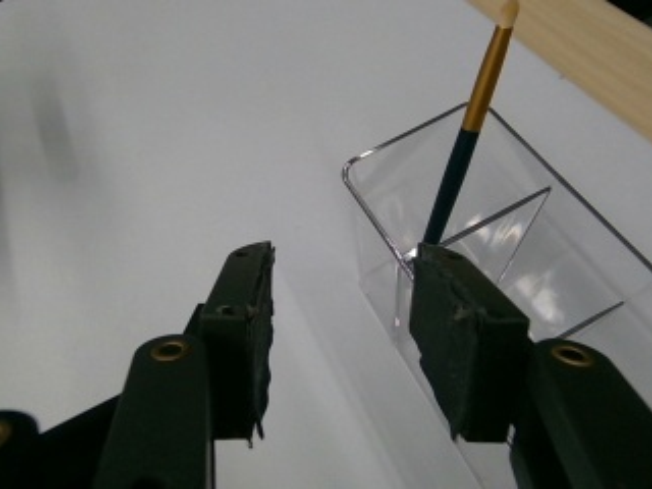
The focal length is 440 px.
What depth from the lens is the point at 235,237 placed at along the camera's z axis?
0.276 m

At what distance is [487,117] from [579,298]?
120mm

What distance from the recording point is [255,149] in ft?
1.006

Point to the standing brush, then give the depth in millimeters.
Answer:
[463, 143], 168 millimeters

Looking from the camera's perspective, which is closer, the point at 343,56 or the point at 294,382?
the point at 294,382

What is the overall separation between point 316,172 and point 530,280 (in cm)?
14.1

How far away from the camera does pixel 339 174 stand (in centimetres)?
28.8

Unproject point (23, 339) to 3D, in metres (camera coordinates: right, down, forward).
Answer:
(-0.188, 0.059, 0.263)

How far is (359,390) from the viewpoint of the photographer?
22.4cm

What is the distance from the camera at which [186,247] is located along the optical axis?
277mm

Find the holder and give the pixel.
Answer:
(581,265)

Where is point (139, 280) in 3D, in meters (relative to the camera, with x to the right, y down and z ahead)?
(-0.117, 0.022, 0.271)

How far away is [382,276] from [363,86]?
0.530 ft

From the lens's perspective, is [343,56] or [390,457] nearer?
[390,457]

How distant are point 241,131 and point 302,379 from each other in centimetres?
18.2

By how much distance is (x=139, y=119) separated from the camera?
0.339 meters

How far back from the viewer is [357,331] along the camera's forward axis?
238 millimetres

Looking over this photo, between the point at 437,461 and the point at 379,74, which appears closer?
the point at 437,461

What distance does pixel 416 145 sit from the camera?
174mm
